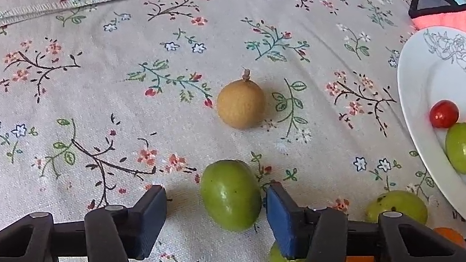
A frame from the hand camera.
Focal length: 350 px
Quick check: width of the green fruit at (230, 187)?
1.1 in
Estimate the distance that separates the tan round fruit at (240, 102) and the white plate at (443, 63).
7.7 in
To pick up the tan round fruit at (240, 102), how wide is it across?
1.1 in
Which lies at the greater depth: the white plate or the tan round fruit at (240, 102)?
the white plate
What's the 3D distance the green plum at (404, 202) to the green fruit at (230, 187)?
3.7 in
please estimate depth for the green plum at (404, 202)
6.3 in
